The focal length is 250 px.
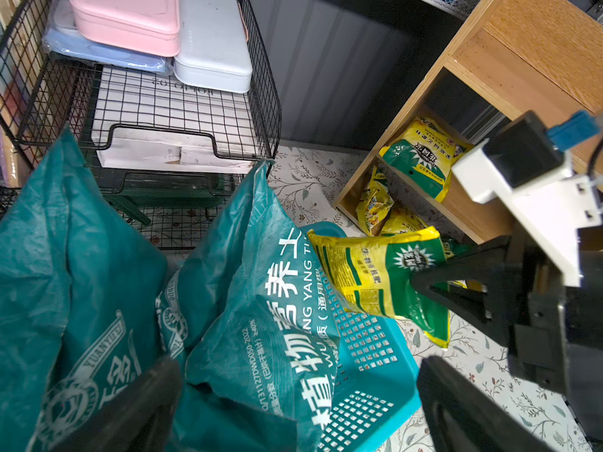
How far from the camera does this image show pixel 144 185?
1.039ft

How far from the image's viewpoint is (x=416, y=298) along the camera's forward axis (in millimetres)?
240

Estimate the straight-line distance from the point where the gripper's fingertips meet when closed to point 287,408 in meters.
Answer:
0.082

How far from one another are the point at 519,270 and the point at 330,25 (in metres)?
0.483

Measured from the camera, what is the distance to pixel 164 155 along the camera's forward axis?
0.299 metres

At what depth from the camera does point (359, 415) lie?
331mm

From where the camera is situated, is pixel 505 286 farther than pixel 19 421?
Yes

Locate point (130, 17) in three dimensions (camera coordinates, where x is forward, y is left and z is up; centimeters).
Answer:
(23.4, 16.1, 18.4)

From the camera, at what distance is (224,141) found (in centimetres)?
29.7

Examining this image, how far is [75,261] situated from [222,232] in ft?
0.245

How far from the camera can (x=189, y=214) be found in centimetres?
44.9

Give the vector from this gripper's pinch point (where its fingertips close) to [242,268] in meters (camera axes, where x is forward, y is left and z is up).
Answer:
(0.083, 0.040, 0.022)

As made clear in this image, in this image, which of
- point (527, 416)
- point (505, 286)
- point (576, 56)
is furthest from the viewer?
point (527, 416)

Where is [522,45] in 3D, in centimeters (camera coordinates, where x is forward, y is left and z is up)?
(44.5, -38.1, 29.3)

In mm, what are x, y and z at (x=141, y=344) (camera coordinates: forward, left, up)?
(147, 94, -65)

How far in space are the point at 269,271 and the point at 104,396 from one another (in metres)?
0.127

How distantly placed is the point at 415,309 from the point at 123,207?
13.86 inches

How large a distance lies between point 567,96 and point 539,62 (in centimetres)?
7.0

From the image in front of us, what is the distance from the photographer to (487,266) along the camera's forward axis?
0.575 feet

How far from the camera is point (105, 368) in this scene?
11.9cm

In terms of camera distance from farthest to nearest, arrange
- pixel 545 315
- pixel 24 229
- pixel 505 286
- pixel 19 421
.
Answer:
1. pixel 505 286
2. pixel 545 315
3. pixel 24 229
4. pixel 19 421

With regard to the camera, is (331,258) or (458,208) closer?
(331,258)

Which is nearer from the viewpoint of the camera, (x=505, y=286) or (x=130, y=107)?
(x=505, y=286)

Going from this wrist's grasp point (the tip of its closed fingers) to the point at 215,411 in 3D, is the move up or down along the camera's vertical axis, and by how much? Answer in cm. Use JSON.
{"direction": "down", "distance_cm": 5.3}

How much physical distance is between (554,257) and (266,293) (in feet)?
0.626

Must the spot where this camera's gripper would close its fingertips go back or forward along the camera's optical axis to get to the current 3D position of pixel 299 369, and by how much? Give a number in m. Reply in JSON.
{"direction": "forward", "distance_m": 0.079}

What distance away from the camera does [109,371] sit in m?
0.121
